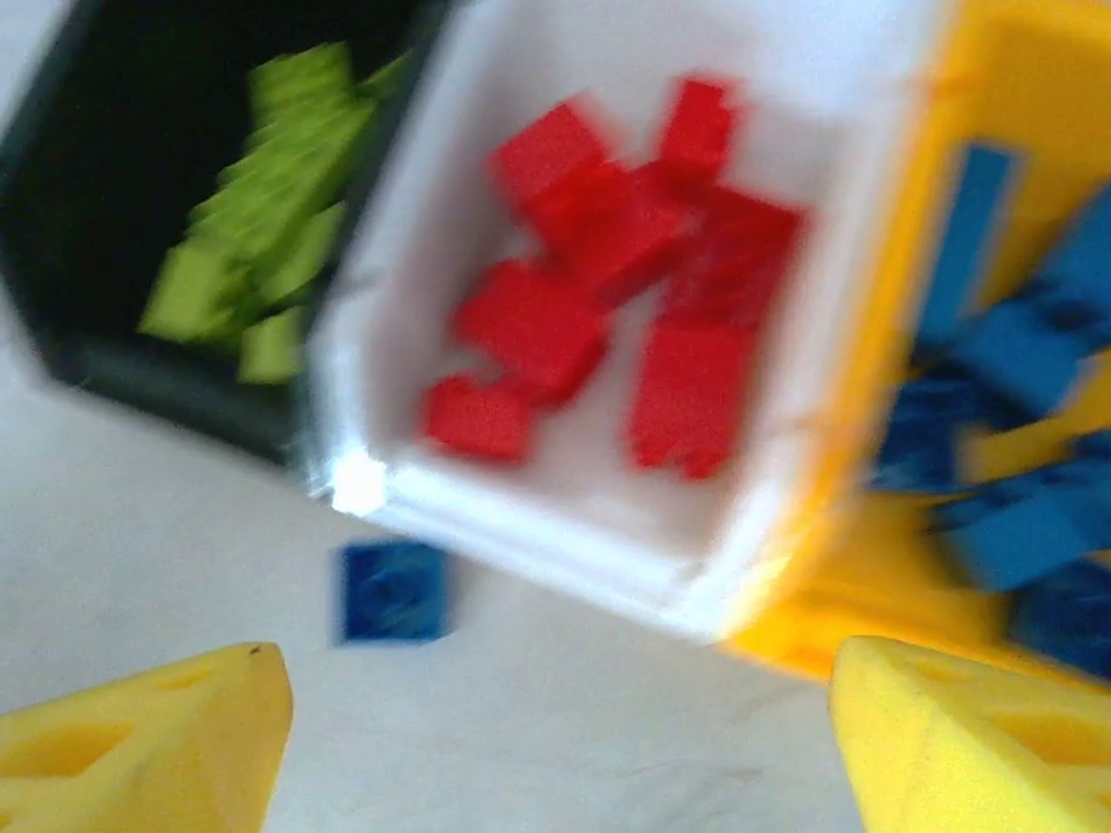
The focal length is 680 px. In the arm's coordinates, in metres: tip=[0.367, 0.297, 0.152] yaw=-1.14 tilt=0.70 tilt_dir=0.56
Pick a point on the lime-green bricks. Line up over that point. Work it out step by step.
Lime-green bricks: pixel (261, 226)
Going straight down, the gripper lands at: (602, 620)
Offset right in the image ≈ -0.106 m
Offset up in the image ≈ 0.127 m
Image right, in the arm's axes = (cos(yaw), sin(yaw)) = (cos(-1.14), sin(-1.14)) = (0.418, -0.909)
Image up, in the arm's axes = (-sin(yaw), cos(yaw)) = (0.909, 0.418)
Move = offset right × image right + offset up × image up = -0.106 × (0.418, -0.909) + 0.127 × (0.909, 0.418) = (0.071, 0.149) m
Target = tip + move = (0.367, 0.297) + (0.071, 0.149) = (0.438, 0.446) m
Length of the move = √(0.071² + 0.149²) = 0.165 m
Lined up to begin with (within 0.02 m)? 0.165 ≥ 0.02, so no
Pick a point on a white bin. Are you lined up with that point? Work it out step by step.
White bin: pixel (573, 542)
Going straight down, the gripper lands at: (602, 620)
Offset right in the image ≈ -0.005 m
Offset up in the image ≈ 0.023 m
Image right, in the arm's axes = (cos(yaw), sin(yaw)) = (cos(-1.14), sin(-1.14)) = (0.418, -0.909)
Image up, in the arm's axes = (-sin(yaw), cos(yaw)) = (0.909, 0.418)
Move = offset right × image right + offset up × image up = -0.005 × (0.418, -0.909) + 0.023 × (0.909, 0.418) = (0.019, 0.014) m
Target = tip + move = (0.367, 0.297) + (0.019, 0.014) = (0.386, 0.311) m
Length of the move = √(0.019² + 0.014²) = 0.024 m
Lined up (within 0.02 m)? 0.024 ≥ 0.02, so no
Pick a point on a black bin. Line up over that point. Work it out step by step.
Black bin: pixel (105, 209)
Going straight down, the gripper lands at: (602, 620)
Offset right in the image ≈ -0.161 m
Offset up in the image ≈ 0.135 m
Image right, in the arm's axes = (cos(yaw), sin(yaw)) = (cos(-1.14), sin(-1.14)) = (0.418, -0.909)
Image up, in the arm's axes = (-sin(yaw), cos(yaw)) = (0.909, 0.418)
Move = offset right × image right + offset up × image up = -0.161 × (0.418, -0.909) + 0.135 × (0.909, 0.418) = (0.055, 0.203) m
Target = tip + move = (0.367, 0.297) + (0.055, 0.203) = (0.422, 0.500) m
Length of the move = √(0.055² + 0.203²) = 0.210 m
Lined up to begin with (within 0.02 m)? 0.210 ≥ 0.02, so no
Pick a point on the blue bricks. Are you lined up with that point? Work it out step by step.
Blue bricks: pixel (1025, 504)
Going straight down, the gripper lands at: (602, 620)
Offset right in the image ≈ 0.116 m
Offset up in the image ≈ 0.032 m
Image right, in the arm's axes = (cos(yaw), sin(yaw)) = (cos(-1.14), sin(-1.14)) = (0.418, -0.909)
Image up, in the arm's axes = (-sin(yaw), cos(yaw)) = (0.909, 0.418)
Move = offset right × image right + offset up × image up = 0.116 × (0.418, -0.909) + 0.032 × (0.909, 0.418) = (0.078, -0.092) m
Target = tip + move = (0.367, 0.297) + (0.078, -0.092) = (0.445, 0.205) m
Length of the move = √(0.078² + (-0.092)²) = 0.121 m
Lined up (within 0.02 m)? 0.121 ≥ 0.02, so no
